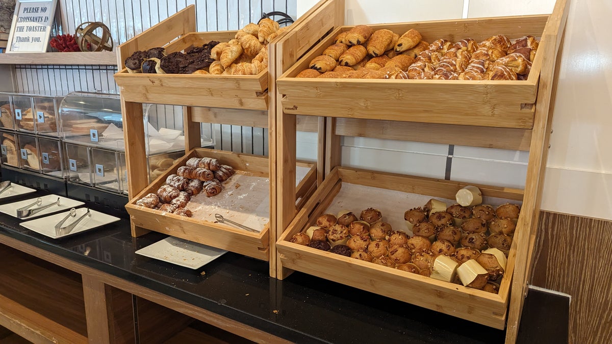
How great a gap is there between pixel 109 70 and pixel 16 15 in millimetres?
1136

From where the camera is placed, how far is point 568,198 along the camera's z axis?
1484mm

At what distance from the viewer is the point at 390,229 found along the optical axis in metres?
1.42

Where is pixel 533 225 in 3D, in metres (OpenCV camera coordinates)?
(0.71, 0.17, 1.27)

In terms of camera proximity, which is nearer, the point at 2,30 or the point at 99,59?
the point at 99,59

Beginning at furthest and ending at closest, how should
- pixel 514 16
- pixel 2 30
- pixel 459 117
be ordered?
1. pixel 2 30
2. pixel 514 16
3. pixel 459 117

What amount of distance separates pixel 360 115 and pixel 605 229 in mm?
1036

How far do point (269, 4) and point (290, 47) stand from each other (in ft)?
2.72

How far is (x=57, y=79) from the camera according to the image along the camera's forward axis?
3.10m

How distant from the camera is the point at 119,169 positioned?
213 cm

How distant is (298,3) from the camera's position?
1.79 meters

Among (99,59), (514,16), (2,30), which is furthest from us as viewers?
(2,30)

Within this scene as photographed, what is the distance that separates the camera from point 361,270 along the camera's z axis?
1.21m

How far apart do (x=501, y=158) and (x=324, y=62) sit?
0.74 metres

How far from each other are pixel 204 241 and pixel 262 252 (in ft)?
0.90

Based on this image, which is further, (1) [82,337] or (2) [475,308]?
(1) [82,337]

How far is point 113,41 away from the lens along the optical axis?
2.70 metres

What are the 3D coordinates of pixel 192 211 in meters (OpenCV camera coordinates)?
(-0.49, 0.17, 1.74)

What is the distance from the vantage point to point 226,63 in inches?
59.3

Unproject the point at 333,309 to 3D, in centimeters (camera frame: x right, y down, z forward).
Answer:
(9, 44, 129)

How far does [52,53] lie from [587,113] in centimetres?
296

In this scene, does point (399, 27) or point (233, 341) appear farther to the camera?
point (233, 341)

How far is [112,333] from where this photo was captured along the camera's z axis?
5.42 feet
